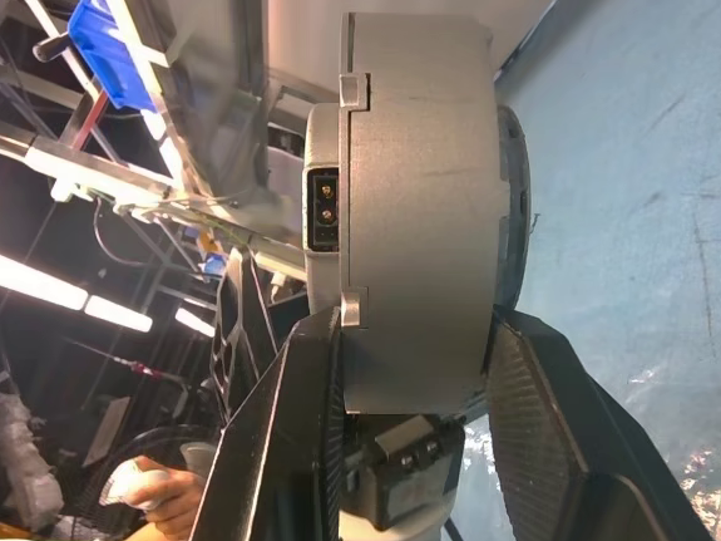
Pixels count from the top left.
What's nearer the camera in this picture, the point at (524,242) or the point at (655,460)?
The point at (655,460)
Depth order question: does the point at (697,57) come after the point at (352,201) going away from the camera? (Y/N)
Y
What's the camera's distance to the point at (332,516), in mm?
70 millimetres
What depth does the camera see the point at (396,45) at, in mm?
94 millimetres
